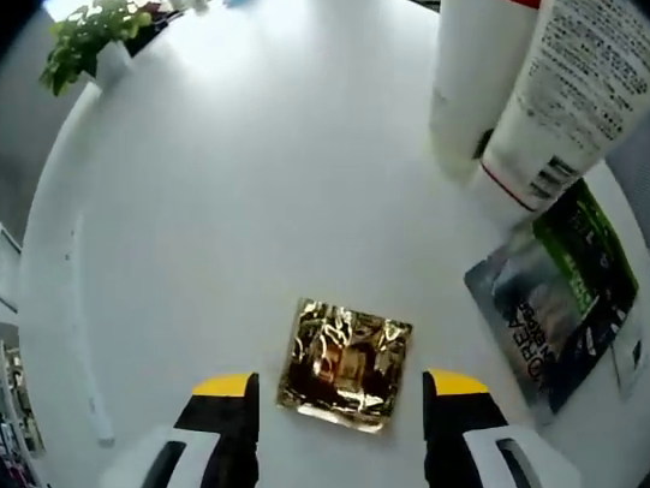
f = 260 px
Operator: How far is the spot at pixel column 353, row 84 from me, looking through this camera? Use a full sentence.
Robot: From the lens, the spot at pixel column 353, row 84 is about 18.4 centimetres away.
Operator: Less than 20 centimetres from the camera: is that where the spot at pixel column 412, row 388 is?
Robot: yes
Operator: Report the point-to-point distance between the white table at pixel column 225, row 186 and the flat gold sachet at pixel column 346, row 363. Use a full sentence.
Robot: The direct distance between the white table at pixel column 225, row 186 and the flat gold sachet at pixel column 346, row 363 works out to 14.4 centimetres.
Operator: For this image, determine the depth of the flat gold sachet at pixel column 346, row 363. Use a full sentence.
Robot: Measured from the camera, the flat gold sachet at pixel column 346, row 363 is 12.2 centimetres away.
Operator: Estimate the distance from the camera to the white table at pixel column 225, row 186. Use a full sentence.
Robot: By my estimate, the white table at pixel column 225, row 186 is 17.4 centimetres from the camera.
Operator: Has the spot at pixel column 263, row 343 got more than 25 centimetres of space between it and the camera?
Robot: no
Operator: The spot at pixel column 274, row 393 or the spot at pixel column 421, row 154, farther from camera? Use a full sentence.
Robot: Looking at the spot at pixel column 274, row 393 and the spot at pixel column 421, row 154, the one further back is the spot at pixel column 421, row 154.
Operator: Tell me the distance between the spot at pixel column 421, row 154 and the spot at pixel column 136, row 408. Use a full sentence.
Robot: The vector from the spot at pixel column 421, row 154 to the spot at pixel column 136, row 408 has a length of 29.4 centimetres.
